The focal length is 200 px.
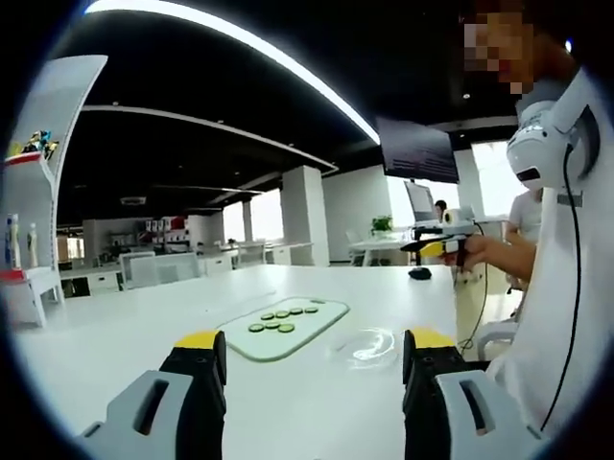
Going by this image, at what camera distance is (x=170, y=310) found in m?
0.47

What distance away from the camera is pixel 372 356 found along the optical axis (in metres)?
0.25

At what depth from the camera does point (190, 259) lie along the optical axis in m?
1.04

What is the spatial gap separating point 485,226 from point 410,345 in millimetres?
5104

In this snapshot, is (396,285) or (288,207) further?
(288,207)

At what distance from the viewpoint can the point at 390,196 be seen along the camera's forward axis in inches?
187.31

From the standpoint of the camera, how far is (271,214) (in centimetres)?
576.8

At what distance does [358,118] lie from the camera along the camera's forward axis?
2.60m

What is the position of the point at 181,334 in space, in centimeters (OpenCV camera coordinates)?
(-28.4, 21.9, 32.9)

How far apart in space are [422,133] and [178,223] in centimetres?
637.6

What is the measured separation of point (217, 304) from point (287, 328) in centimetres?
30.6

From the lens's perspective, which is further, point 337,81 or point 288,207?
point 288,207

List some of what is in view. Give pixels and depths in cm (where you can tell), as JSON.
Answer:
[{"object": "clear lidded petri dish", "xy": [368, 345]}, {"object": "pale green cutting board", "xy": [317, 331], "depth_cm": 35.4}]

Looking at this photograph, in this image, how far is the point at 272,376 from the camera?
226 millimetres

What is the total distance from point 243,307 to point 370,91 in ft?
9.96

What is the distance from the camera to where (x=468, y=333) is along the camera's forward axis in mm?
1266

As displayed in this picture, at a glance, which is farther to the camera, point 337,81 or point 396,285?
point 337,81

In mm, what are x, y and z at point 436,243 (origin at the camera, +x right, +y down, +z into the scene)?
(241, 20, 347)
